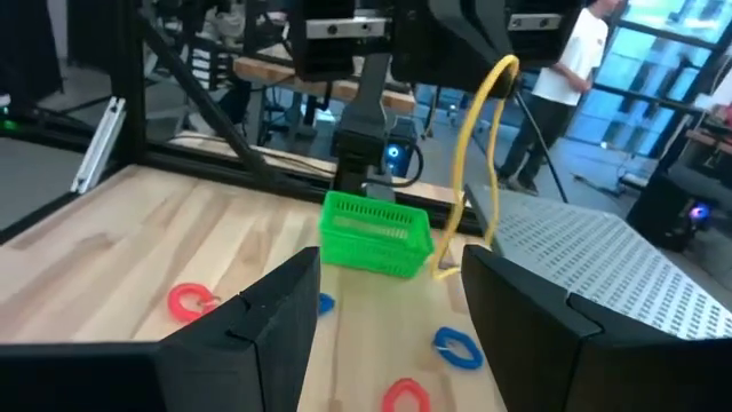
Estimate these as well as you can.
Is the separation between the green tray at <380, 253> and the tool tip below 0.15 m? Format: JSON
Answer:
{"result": false}
